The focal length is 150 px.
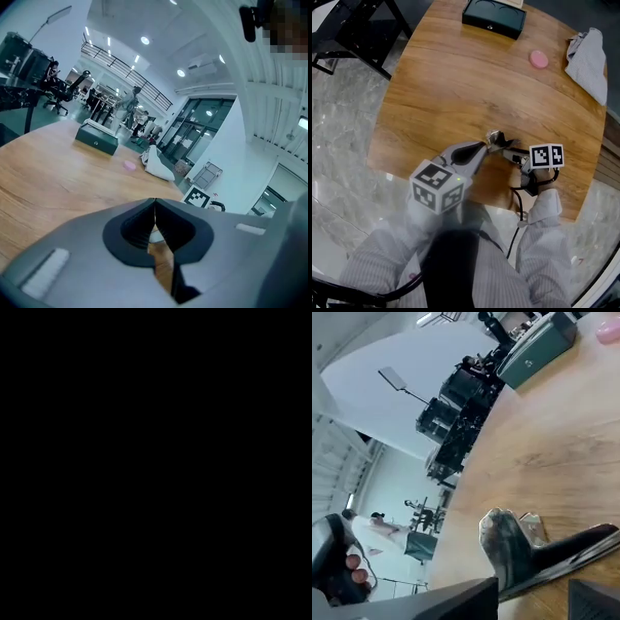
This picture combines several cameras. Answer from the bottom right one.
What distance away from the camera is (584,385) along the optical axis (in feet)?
0.56

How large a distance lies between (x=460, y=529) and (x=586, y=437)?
32.6cm

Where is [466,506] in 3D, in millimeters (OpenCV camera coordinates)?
(-2, 97, 384)

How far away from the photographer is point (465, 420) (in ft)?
3.47

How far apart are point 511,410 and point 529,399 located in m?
0.09

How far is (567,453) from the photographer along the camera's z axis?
0.482 ft

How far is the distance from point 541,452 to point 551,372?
0.23 metres

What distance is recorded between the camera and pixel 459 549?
31.6 cm

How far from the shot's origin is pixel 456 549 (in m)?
0.33

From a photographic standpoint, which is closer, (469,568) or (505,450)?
(469,568)

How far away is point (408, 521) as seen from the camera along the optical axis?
4425 mm

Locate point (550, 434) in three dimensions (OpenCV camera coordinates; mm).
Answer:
(109, -48, 192)

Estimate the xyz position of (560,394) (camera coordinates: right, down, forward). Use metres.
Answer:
(0.139, -0.125, 0.219)

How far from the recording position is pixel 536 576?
80 mm

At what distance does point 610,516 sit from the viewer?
72 mm

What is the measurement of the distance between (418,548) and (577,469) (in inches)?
98.40

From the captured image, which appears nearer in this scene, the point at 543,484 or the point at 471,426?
the point at 543,484

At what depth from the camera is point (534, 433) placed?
23.6 cm

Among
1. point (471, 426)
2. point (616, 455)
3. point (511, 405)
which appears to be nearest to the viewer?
point (616, 455)

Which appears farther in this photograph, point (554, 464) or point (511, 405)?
point (511, 405)

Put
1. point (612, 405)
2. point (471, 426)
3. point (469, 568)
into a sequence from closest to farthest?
point (612, 405)
point (469, 568)
point (471, 426)

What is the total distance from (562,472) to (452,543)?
0.33 m

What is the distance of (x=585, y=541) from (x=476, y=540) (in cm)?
21.4
